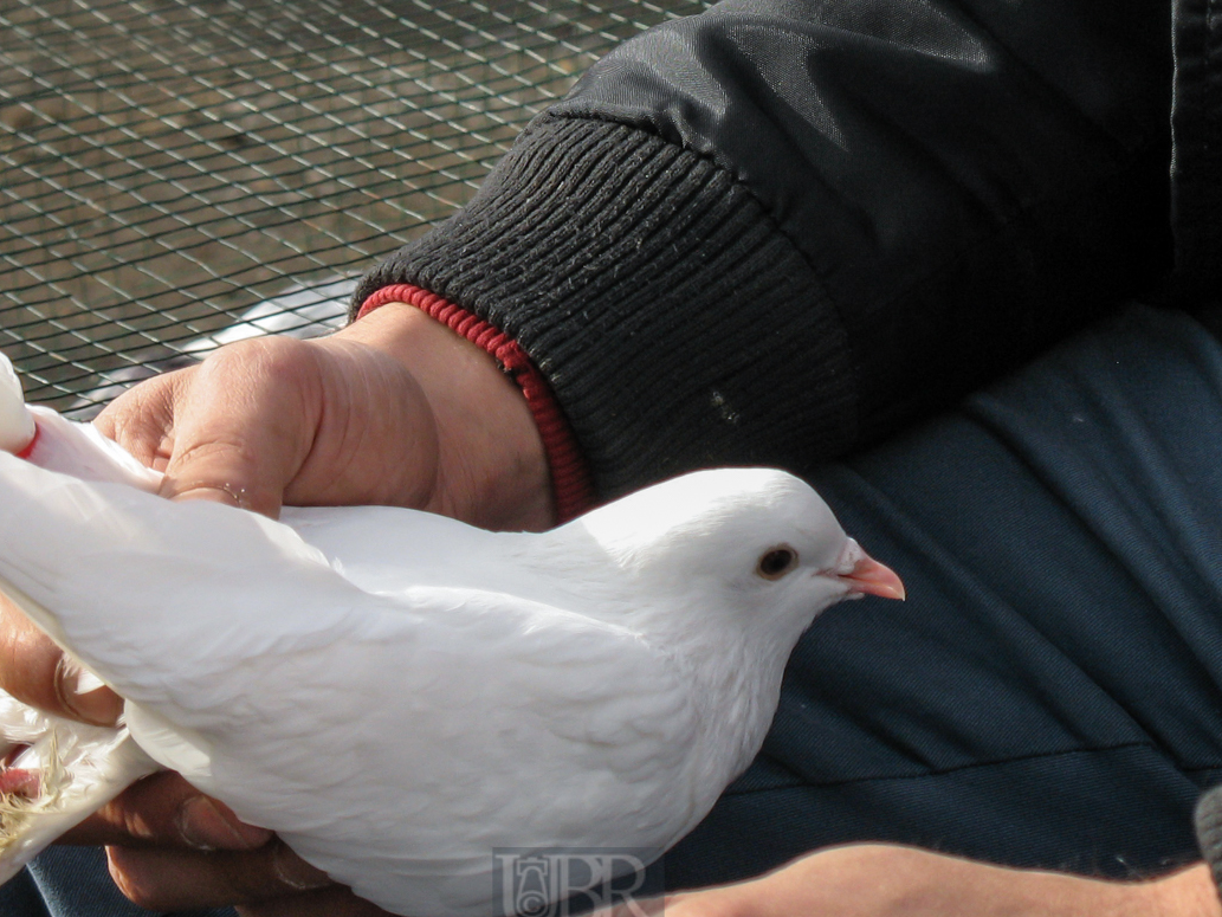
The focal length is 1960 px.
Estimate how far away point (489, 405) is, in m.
0.519
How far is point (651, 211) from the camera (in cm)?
52.3
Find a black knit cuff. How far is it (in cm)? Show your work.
Position in the image: (647, 303)
Endpoints: (482, 191), (848, 441)
Apparent size = √((848 - 482)² + (441 - 191)²) = 443 px
Actual size ≈ 11.8 cm
Depth = focal length · actual size / apparent size = 1960 · 11.8 / 443 = 52.2 cm
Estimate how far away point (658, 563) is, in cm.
45.5
